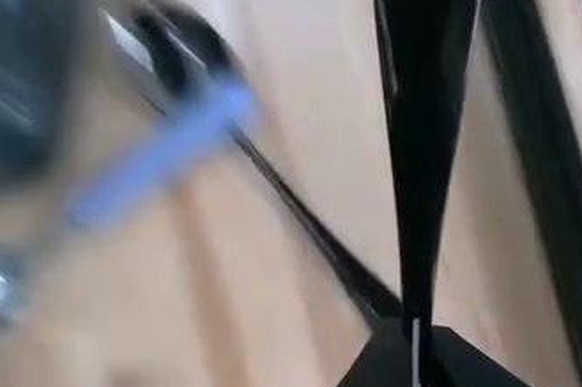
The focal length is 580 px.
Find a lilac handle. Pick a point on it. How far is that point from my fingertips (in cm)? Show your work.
Where the fingertips would meet: at (431, 346), depth ≈ 10.9 cm
Lilac handle: at (193, 135), depth ≈ 22.8 cm
Forward = object depth - fingertip depth = 22.8 - 10.9 = 11.9 cm
Right of the fingertips ≈ -8.3 cm
Down from the fingertips ≈ -6.4 cm
Distance = sqrt(forward^2 + right^2 + down^2) = sqrt(11.9^2 + (-8.3)^2 + (-6.4)^2) = 15.9 cm
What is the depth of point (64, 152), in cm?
23.7
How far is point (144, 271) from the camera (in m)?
0.23
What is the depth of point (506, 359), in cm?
22.6
